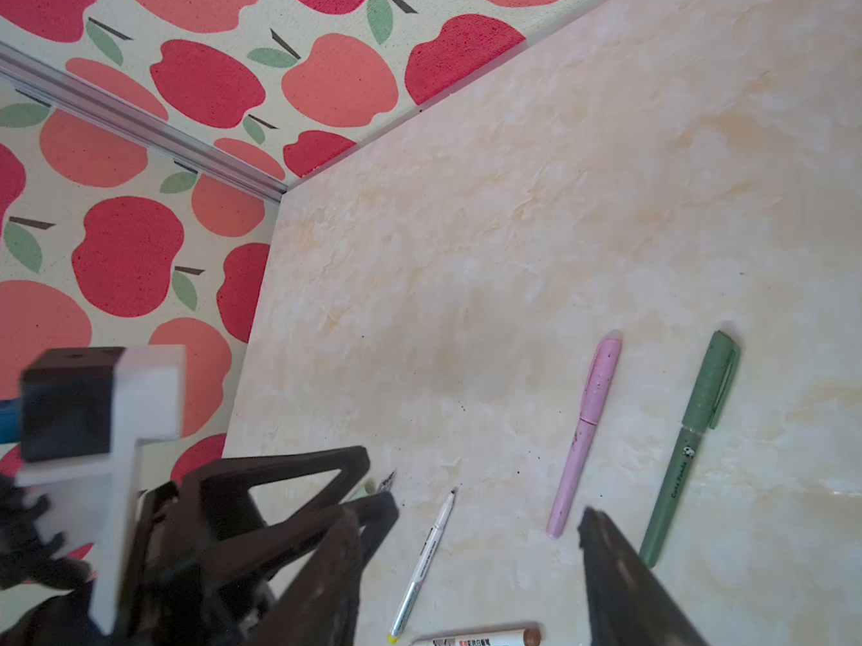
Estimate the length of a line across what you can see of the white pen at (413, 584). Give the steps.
True size ≈ 13.6 cm
Edges: (390, 642), (454, 487)
Size in pixels = √((454 − 390)² + (642 − 487)²) = 168 px
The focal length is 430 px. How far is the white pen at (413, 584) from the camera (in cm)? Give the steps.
Depth = focal length × true size ÷ size in pixels = 430 × 13.6 ÷ 168 = 34.8 cm
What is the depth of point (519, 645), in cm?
29.7
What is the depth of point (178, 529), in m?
0.182
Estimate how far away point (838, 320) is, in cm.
23.6
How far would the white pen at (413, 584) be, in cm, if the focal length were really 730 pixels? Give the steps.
Depth = focal length × true size ÷ size in pixels = 730 × 13.6 ÷ 168 = 59.1 cm
